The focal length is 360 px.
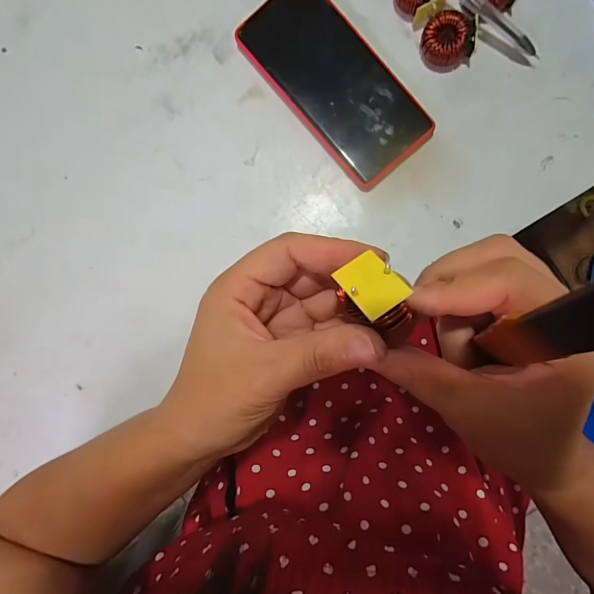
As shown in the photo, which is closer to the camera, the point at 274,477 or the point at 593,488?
the point at 593,488

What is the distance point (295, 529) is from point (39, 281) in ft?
0.95

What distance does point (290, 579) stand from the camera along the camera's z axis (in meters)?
0.20

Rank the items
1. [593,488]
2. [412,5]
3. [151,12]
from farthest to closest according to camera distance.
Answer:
[151,12] → [412,5] → [593,488]

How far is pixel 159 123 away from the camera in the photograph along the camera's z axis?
12.03 inches

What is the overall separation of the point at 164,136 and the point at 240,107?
0.07 meters

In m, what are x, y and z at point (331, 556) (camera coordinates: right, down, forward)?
(0.022, 0.162, 0.222)

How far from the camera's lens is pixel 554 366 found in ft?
0.42

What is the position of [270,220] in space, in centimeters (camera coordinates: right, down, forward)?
(-2.1, -6.4, 30.3)

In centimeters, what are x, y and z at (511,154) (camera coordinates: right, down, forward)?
(17.5, -11.6, 28.3)

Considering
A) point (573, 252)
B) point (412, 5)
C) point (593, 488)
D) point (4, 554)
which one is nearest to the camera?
point (593, 488)

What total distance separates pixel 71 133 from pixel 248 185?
15.4 centimetres

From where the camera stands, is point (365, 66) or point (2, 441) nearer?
point (365, 66)

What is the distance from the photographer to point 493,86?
11.16 inches

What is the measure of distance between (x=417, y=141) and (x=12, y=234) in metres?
0.35

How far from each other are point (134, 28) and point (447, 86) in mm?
263

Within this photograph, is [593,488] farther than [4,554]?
No

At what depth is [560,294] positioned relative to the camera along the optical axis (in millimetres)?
121

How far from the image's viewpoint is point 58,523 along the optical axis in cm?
20.6

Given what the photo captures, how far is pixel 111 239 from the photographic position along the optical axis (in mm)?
313

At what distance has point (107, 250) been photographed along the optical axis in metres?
0.32

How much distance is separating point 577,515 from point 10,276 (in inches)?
17.06

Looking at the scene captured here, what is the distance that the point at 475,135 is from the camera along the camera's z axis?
0.29 metres
